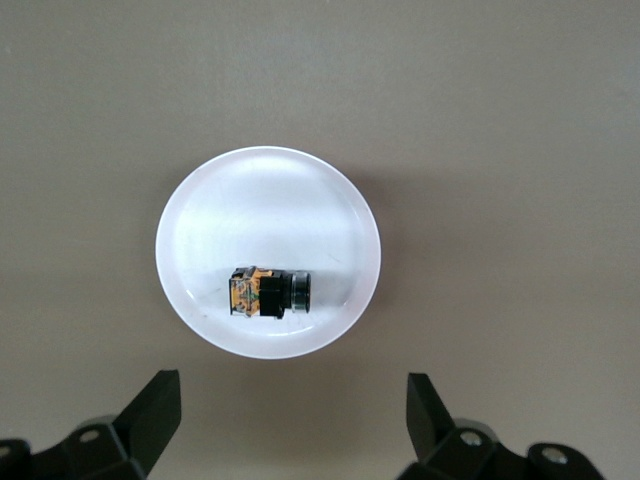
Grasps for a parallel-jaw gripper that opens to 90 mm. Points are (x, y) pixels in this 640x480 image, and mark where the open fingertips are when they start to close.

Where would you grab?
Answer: [[271, 318], [272, 257]]

